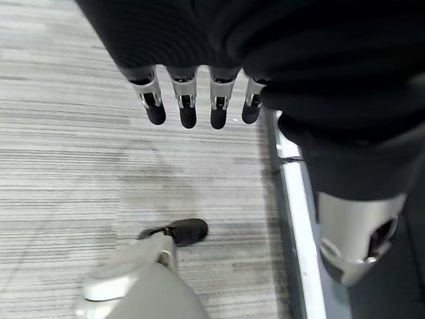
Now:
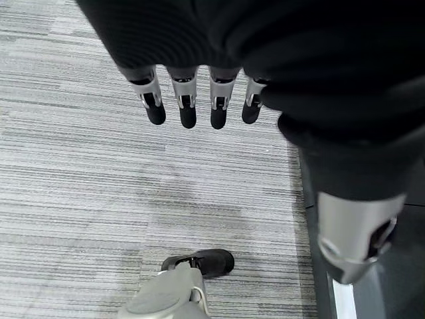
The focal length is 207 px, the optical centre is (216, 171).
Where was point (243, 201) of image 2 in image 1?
[214, 171]
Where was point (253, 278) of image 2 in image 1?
[226, 242]
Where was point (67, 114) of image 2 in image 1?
[14, 88]
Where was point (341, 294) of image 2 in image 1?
[303, 247]
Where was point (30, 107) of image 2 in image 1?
out of view
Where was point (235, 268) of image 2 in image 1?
[209, 234]
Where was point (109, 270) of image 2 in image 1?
[82, 248]
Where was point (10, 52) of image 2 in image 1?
out of view
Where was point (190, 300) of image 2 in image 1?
[158, 262]
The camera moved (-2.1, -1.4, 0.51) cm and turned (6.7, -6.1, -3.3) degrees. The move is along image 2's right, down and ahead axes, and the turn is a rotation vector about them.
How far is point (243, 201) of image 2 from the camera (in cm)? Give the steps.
In image 1: (214, 171)
Lens distortion: small
With the camera's turn undone = (214, 171) rotated by (-6.7, 6.1, 3.3) degrees = (235, 196)
Shift in x = 235 − 243 = -8 px, too small to triangulate
Depth by eye ≈ 62.7 cm
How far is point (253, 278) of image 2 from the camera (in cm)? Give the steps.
In image 1: (226, 242)
Lens distortion: small
With the camera's turn undone = (226, 242) rotated by (-6.7, 6.1, 3.3) degrees = (244, 272)
Shift in x = 244 − 253 = -9 px, too small to triangulate
Depth by eye ≈ 55.8 cm
